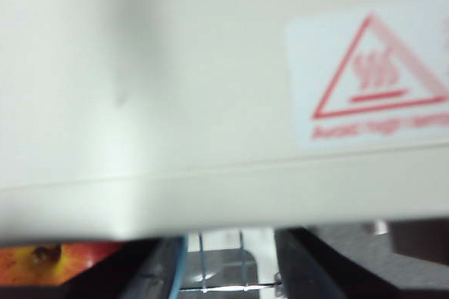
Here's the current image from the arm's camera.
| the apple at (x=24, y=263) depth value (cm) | 13.3 |
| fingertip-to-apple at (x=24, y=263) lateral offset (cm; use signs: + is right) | -7.9 |
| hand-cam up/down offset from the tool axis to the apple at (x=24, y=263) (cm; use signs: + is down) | +1.5 |
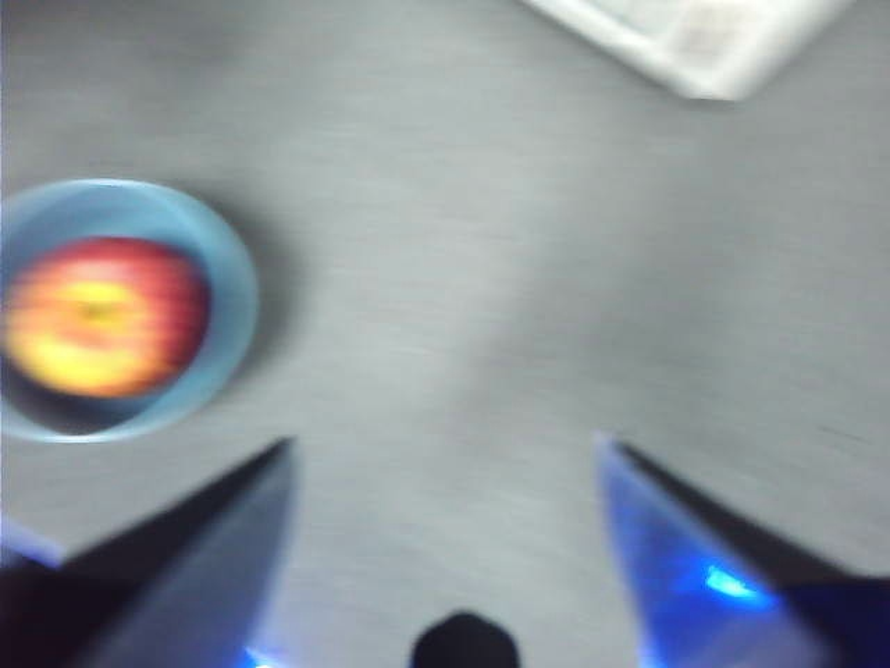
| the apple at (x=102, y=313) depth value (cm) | 26.8 |
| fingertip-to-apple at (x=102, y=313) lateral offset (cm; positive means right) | -15.0 |
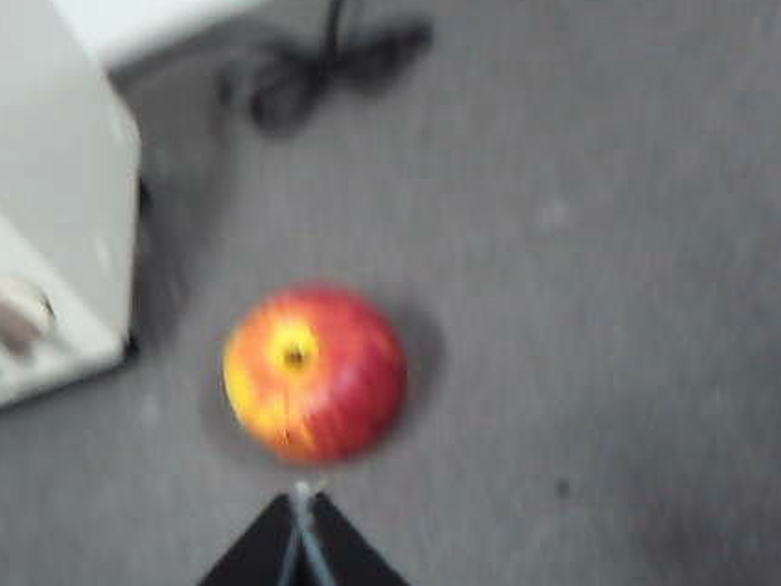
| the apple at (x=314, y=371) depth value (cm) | 32.7 |
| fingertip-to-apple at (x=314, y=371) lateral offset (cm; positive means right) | +0.5 |
